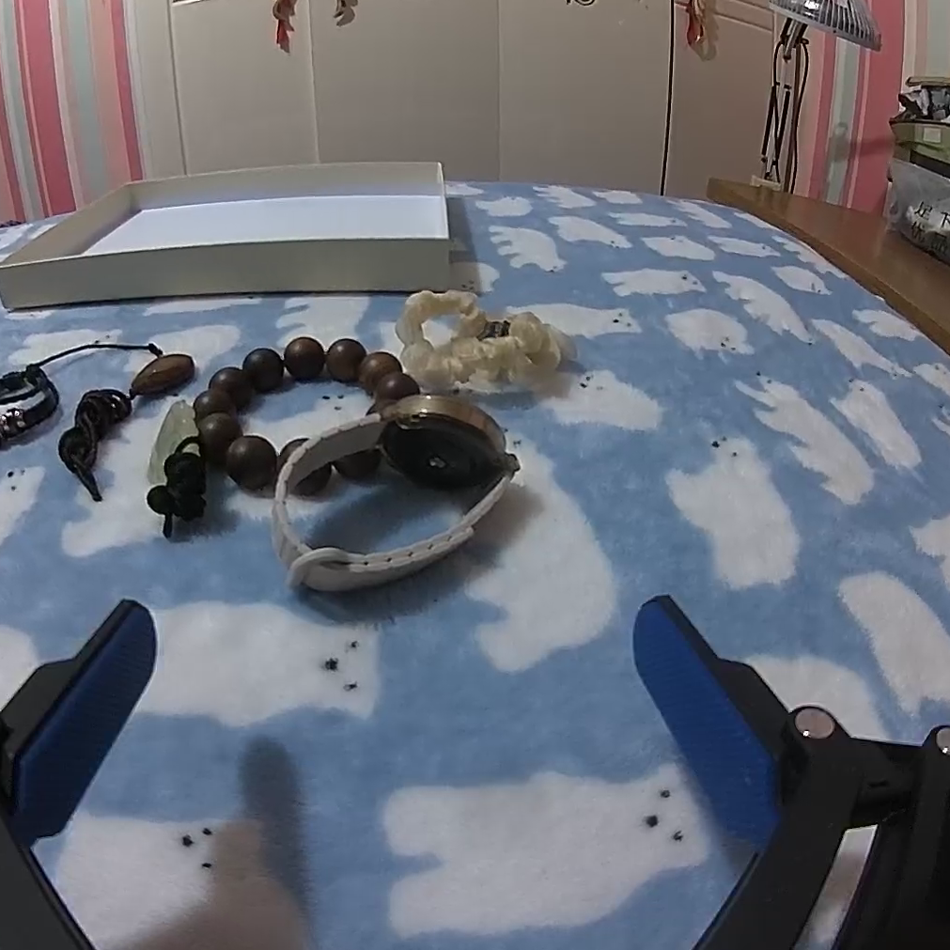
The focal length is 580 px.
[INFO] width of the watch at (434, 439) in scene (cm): 5
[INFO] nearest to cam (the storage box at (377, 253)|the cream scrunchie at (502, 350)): cream scrunchie
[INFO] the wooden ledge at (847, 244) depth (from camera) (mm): 498
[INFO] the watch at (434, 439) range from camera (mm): 182
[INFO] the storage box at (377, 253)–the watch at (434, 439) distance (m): 0.18
